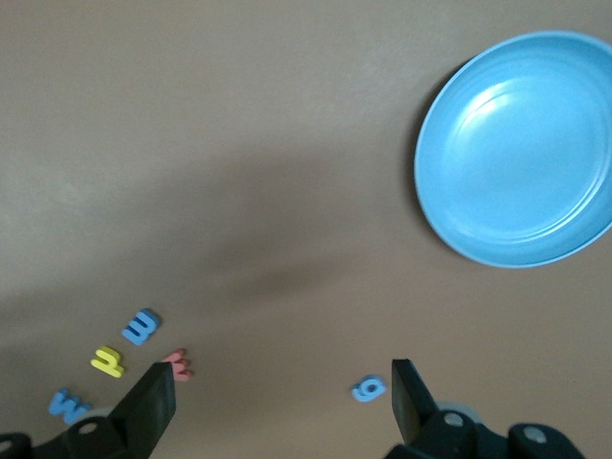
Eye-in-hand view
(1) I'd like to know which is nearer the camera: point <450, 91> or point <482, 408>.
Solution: point <450, 91>
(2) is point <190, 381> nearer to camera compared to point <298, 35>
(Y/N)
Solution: N
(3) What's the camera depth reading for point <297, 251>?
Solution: 0.365 m
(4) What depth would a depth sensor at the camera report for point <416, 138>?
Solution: 0.333 m
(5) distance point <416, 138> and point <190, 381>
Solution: 0.346 m
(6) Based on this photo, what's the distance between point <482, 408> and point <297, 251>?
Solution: 0.276 m
